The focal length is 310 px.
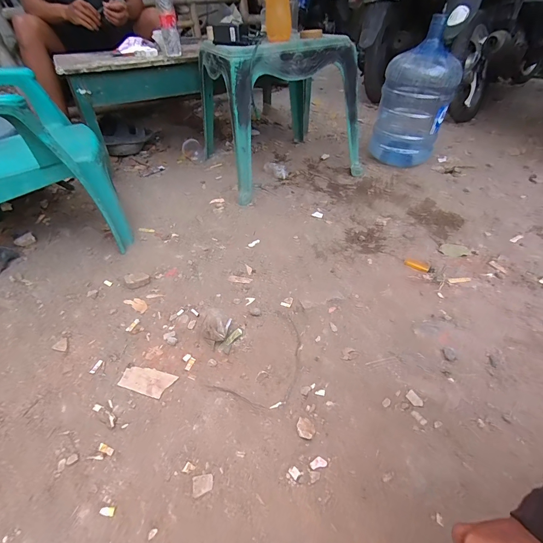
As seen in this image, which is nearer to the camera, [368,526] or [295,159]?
[368,526]

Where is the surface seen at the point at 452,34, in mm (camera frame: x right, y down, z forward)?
(809, -1056, 1367)

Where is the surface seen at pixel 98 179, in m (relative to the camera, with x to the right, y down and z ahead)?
(-0.452, -0.241, 0.802)

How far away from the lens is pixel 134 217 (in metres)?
1.040

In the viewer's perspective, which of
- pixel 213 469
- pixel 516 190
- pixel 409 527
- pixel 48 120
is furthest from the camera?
pixel 516 190

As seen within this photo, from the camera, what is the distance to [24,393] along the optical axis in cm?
58.6

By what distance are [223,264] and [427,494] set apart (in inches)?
25.25

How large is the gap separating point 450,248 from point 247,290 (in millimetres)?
588

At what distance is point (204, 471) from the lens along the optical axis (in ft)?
1.610

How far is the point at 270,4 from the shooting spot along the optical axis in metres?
0.884

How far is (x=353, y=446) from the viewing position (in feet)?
1.669

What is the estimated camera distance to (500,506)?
0.440 meters

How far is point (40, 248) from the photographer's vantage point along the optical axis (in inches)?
36.34

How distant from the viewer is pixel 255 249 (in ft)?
2.958

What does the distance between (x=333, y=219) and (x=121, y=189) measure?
0.826 meters

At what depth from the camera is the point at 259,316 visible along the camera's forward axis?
28.20 inches

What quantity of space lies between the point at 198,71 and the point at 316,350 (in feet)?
3.655

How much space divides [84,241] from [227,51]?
27.61 inches

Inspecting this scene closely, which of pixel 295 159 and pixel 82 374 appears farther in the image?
pixel 295 159

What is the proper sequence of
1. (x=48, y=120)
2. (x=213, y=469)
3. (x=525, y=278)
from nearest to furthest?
(x=213, y=469) → (x=525, y=278) → (x=48, y=120)

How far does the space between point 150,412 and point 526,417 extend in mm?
659

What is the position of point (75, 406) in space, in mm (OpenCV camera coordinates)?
(-360, 248, 564)

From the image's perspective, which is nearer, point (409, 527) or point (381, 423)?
point (409, 527)
